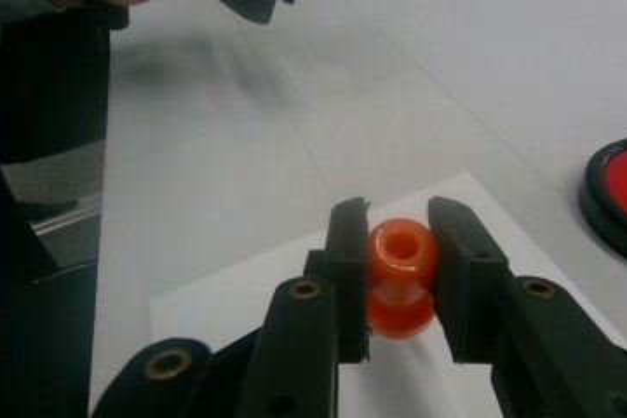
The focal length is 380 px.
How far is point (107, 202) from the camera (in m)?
0.193
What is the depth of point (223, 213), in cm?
18.1
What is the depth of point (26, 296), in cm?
27.9
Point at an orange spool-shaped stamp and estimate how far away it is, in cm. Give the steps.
Position in the image: (403, 246)
Edges: (400, 337), (404, 220)
Apparent size = √((404 − 400)² + (337 − 220)²) = 117 px
Real size ≈ 2.9 cm
Depth = focal length × real size / apparent size = 380 × 2.9 / 117 = 9.4 cm
